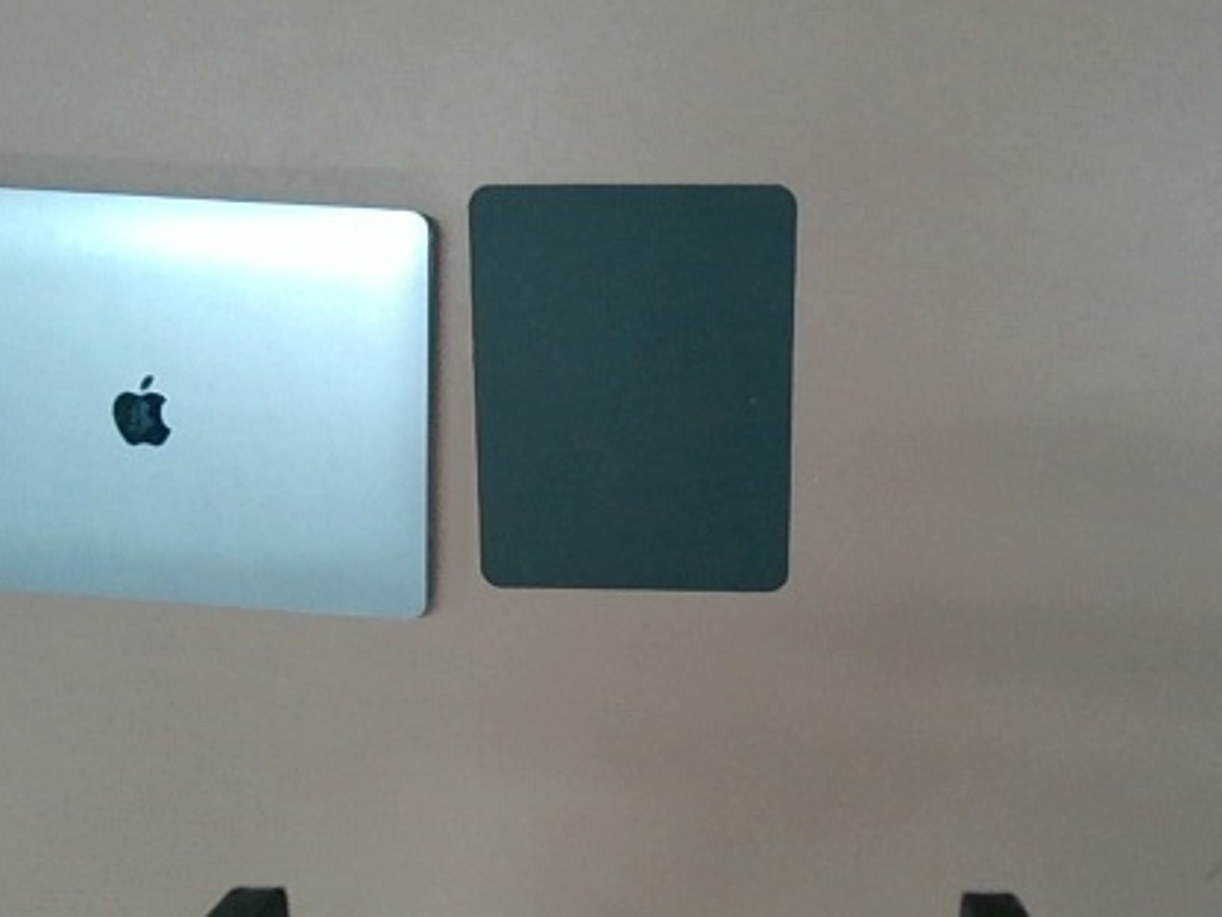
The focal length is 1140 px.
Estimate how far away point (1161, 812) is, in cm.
62.8
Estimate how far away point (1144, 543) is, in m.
0.597
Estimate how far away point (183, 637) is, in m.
0.621
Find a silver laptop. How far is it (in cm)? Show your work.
Pixel: (162, 399)
Opposite edges: (121, 595), (144, 197)
Size in the image = sqrt((144 - 121)^2 + (595 - 197)^2) = 399 px
Actual size ≈ 21.0 cm
Distance from the camera = focal length * actual size / size in the image = 1140 * 21.0 / 399 = 60.0 cm
